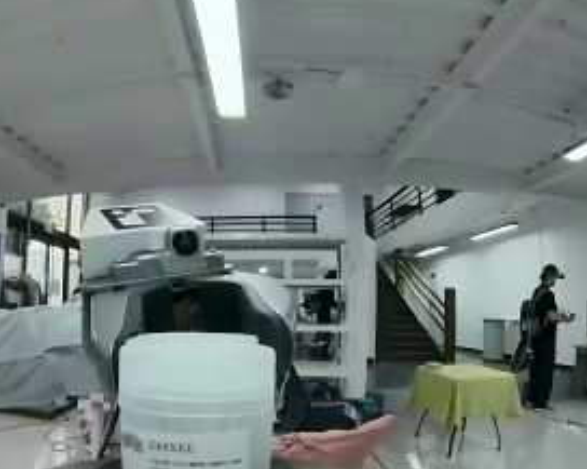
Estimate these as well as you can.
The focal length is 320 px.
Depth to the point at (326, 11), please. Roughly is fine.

7 feet

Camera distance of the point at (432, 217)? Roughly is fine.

19 feet

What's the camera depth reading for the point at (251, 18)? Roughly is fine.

7 feet

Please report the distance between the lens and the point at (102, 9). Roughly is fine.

6 feet

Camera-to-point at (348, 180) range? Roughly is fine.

13 feet

